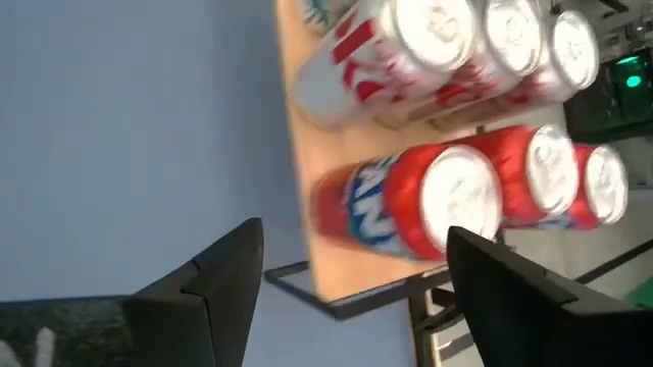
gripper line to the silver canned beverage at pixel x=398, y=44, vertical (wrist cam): up 2.5 inches
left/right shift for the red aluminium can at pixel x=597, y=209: right 6.3 inches
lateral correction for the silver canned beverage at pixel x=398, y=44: right
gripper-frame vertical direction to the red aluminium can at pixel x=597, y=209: down
